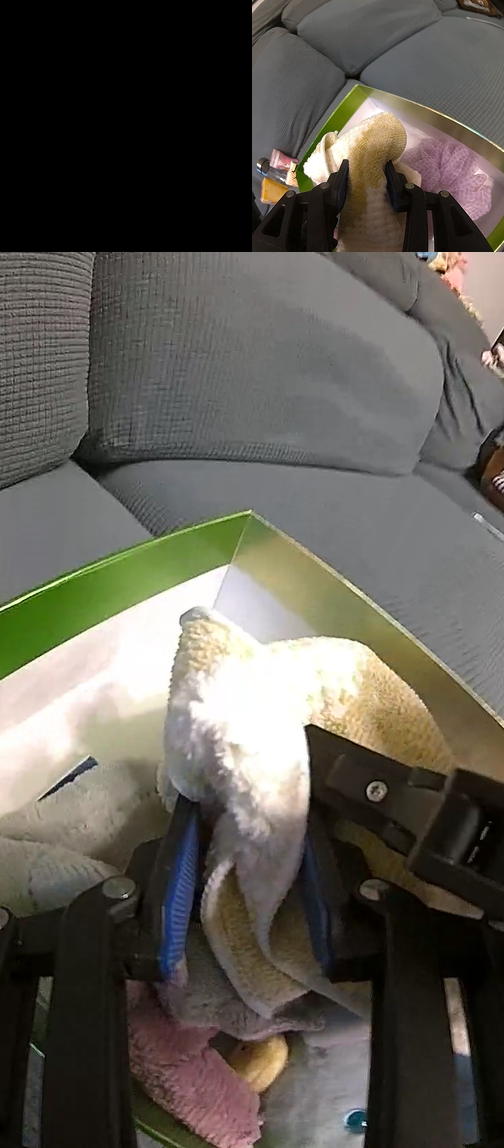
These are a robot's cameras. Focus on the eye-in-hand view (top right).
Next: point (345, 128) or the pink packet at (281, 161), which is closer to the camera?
point (345, 128)
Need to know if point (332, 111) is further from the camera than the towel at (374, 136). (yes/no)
Yes.
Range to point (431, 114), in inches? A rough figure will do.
4
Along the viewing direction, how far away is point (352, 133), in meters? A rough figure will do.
0.12
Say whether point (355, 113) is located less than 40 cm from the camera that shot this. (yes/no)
Yes.
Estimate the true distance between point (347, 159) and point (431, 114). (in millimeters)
88
